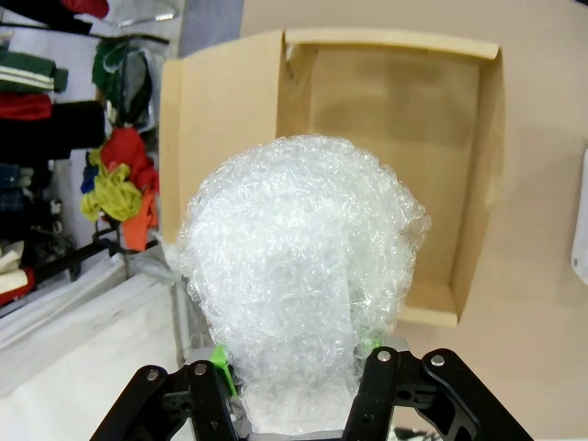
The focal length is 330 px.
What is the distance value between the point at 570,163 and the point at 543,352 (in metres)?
0.239

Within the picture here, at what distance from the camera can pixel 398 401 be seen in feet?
0.332

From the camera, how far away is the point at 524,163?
0.289 m

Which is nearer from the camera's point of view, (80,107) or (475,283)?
(475,283)

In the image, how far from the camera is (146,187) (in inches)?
53.40

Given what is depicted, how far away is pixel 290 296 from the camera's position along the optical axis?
0.346 ft

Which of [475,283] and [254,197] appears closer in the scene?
[254,197]

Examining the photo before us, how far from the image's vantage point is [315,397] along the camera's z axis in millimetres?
120

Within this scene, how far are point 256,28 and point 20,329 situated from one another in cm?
153.8

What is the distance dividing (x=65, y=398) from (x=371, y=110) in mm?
1457

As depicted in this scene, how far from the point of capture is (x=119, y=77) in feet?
4.041

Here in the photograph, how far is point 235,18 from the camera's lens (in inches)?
48.37

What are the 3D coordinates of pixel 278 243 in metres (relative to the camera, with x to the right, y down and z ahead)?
(-0.006, 0.005, 0.103)

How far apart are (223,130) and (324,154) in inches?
8.78

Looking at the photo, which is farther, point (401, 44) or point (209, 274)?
point (401, 44)

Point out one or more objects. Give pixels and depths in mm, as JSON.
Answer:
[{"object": "wrapped clock", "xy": [299, 266], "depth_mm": 103}, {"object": "cardboard box", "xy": [491, 184], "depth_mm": 242}]

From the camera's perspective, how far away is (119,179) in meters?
1.288

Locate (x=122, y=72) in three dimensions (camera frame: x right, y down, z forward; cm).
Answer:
(-76.8, -67.8, 122.3)
